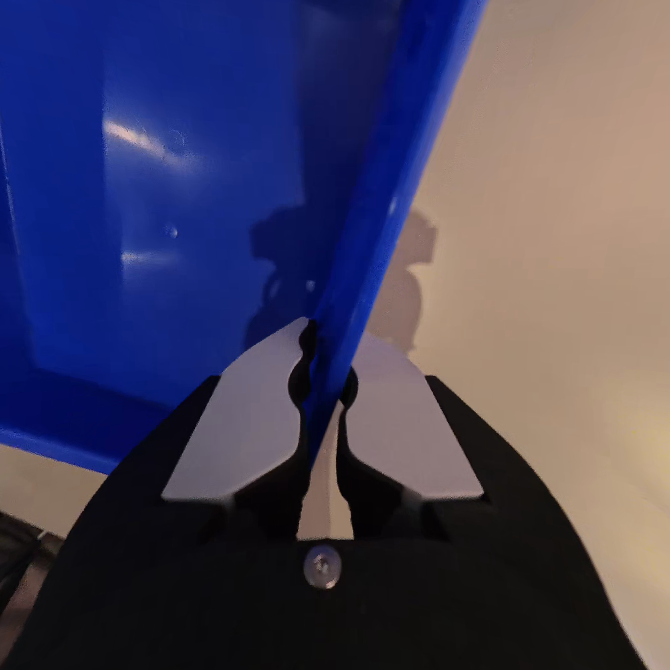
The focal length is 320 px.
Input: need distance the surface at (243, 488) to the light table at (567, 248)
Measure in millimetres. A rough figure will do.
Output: 186 mm
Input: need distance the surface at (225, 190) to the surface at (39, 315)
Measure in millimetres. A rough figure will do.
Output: 152 mm
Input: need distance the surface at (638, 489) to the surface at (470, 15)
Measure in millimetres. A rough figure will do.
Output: 294 mm
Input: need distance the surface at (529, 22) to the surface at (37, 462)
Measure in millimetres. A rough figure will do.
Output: 438 mm
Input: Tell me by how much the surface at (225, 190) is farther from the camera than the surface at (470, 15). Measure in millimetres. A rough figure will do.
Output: 99 mm
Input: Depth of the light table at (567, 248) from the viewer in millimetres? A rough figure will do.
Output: 167 mm
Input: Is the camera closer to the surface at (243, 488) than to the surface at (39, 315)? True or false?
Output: True
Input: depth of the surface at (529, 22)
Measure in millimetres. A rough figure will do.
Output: 134 mm
